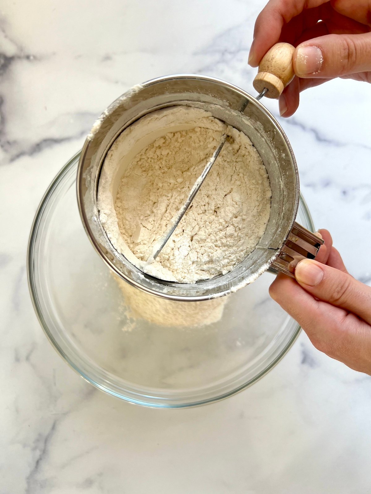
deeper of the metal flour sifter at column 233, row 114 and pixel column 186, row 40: Pixel column 186, row 40
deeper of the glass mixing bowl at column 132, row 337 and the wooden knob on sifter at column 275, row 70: The glass mixing bowl
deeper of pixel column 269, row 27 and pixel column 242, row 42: Pixel column 242, row 42
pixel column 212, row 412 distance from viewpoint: 37 centimetres
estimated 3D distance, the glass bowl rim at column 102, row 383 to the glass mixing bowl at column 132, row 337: 4 centimetres
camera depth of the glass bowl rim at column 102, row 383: 36 centimetres
